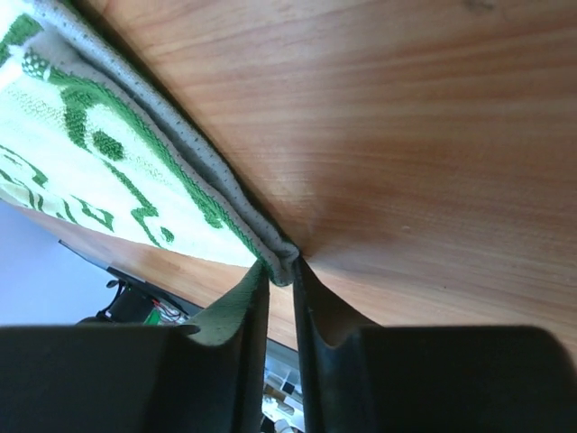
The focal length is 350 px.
Q1. What's the z-distance of point column 263, row 42 from the camera in cm? Leave out the unit.
A1. 6.5

Q2. If I'm looking through this camera, how far away is point column 178, row 277 in cm? Leave out the unit.
A2. 36.3

Q3. Verify: point column 27, row 92 has smaller depth from the camera than point column 357, row 317. Reply YES or NO.
A3. NO

Q4. Along the viewing direction, how far away is point column 175, row 86 in cm? Leave out the unit.
A4. 8.9

Q5. What's the as-the-crow-flies distance from point column 357, row 317 to point column 27, row 92 in cm? Leave out the unit.
A5. 12.9

Q6. From where the camera is, is point column 144, row 20 the more distant one compared to point column 326, row 216? Reply YES or NO.
A6. NO

